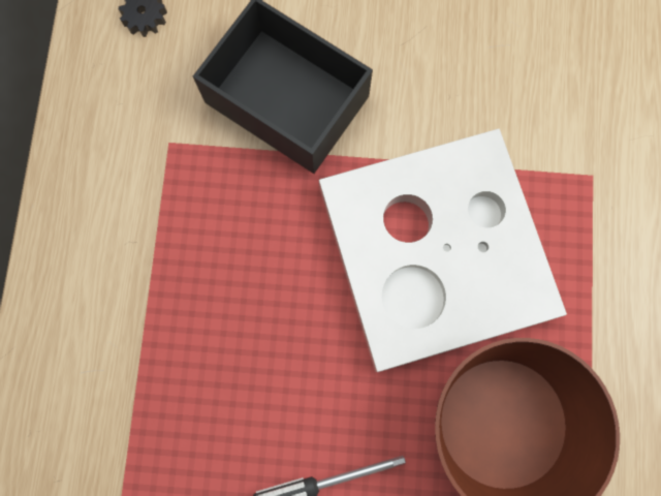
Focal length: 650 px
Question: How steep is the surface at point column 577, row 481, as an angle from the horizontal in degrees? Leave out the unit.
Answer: 79

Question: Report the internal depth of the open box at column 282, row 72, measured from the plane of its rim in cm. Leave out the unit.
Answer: 5.0

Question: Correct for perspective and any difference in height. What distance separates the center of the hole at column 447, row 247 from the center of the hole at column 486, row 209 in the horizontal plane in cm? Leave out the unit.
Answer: 4.7

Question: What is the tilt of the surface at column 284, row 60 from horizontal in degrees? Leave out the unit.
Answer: 0

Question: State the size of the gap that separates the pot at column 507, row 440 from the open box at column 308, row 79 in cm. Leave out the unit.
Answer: 19.7

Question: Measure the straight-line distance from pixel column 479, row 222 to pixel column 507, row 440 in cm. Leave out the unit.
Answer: 18.1

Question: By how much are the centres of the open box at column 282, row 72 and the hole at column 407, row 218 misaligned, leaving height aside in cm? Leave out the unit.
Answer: 15.5

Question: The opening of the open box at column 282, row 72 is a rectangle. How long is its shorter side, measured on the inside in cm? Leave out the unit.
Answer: 8.1

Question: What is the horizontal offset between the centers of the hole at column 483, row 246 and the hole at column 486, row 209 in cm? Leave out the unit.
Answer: 3.2

